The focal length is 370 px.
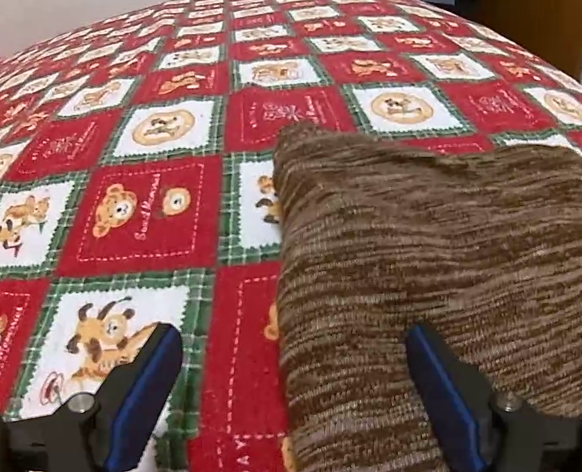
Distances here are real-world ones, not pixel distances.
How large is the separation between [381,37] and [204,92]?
0.977 ft

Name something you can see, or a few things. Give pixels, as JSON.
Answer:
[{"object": "brown striped knit sweater", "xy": [468, 281]}]

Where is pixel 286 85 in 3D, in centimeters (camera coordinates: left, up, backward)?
(0.4, 15.2, -35.0)

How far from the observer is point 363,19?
555mm

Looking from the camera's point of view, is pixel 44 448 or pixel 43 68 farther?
pixel 43 68

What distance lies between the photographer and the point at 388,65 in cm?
38.6

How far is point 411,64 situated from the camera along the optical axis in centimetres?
38.9

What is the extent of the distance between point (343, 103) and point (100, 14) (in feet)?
5.731

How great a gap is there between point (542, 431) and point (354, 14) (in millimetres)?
707

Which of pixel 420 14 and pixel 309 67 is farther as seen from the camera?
pixel 420 14

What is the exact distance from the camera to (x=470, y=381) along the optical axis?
8.0 centimetres

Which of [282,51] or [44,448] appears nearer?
[44,448]

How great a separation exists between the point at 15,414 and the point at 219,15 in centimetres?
77.4

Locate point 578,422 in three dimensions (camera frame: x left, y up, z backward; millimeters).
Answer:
(-71, -46, -61)

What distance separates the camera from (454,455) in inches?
2.70

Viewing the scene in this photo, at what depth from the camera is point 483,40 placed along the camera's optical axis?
0.484m

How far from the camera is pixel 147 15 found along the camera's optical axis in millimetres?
833

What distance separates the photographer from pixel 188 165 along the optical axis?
0.249 meters
